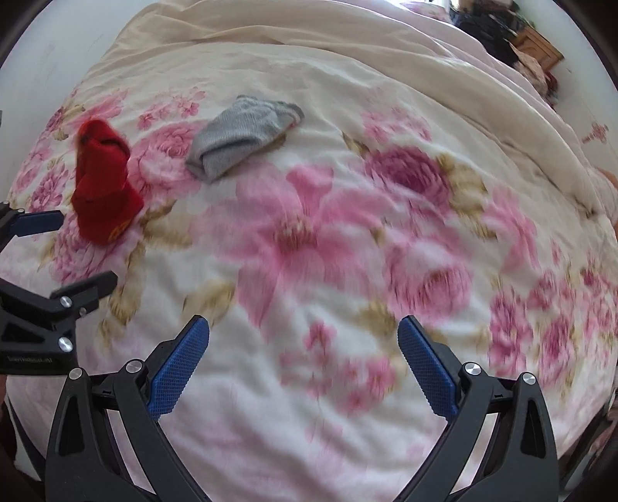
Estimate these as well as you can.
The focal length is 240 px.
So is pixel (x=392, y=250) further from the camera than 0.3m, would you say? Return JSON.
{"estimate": false}
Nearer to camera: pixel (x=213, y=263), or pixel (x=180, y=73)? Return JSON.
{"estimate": "pixel (x=213, y=263)"}
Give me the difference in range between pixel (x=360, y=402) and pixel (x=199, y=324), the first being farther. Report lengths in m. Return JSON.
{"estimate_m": 0.046}
